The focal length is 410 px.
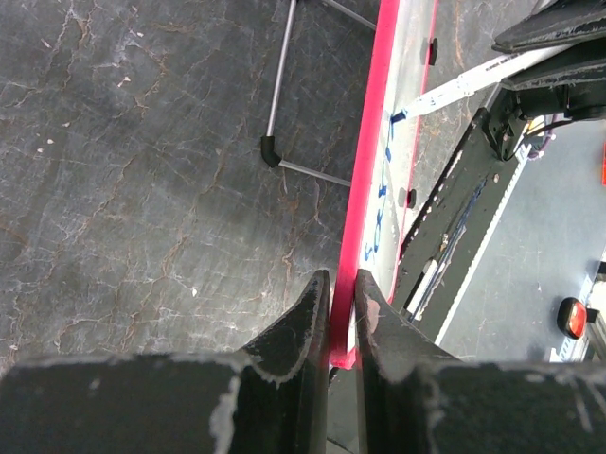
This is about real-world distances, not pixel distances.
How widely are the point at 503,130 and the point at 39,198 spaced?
510 millimetres

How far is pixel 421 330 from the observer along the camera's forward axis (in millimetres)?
460

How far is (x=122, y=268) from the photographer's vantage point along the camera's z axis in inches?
11.17

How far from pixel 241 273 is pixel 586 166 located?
2.339 feet

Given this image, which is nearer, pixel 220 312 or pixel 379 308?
pixel 379 308

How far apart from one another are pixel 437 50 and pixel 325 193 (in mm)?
225

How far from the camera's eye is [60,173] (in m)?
0.261

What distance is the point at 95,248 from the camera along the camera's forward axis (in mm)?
274

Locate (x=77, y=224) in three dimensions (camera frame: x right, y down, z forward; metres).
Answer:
(-0.138, -0.001, 0.268)

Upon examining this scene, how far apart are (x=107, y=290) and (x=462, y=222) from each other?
39.4 centimetres

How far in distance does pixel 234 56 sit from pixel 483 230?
38.1 cm

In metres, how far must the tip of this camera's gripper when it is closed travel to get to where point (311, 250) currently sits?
0.220

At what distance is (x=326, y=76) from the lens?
0.365 m

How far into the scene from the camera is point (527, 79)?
0.165m

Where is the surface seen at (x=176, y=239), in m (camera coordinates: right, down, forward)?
(-0.089, 0.009, 0.302)

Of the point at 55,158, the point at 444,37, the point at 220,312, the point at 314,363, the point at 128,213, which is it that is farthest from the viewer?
the point at 444,37

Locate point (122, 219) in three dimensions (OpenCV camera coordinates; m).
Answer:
(-0.117, -0.005, 0.282)

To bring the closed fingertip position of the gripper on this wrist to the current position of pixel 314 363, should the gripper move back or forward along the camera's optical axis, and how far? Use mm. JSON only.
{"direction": "back", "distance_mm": 75}

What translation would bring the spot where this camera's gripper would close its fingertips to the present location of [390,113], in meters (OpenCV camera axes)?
(0.020, -0.063, 0.007)

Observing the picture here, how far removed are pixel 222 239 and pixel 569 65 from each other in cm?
24.8

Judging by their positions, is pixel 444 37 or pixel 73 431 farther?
pixel 444 37

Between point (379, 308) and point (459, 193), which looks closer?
point (379, 308)

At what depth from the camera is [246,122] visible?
326 millimetres

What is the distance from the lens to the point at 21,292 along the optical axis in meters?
0.254

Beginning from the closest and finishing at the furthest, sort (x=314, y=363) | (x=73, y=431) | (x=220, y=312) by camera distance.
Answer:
(x=73, y=431) < (x=314, y=363) < (x=220, y=312)

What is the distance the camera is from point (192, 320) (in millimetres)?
312

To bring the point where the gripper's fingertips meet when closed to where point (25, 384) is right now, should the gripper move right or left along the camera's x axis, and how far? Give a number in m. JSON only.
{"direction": "left", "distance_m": 0.039}
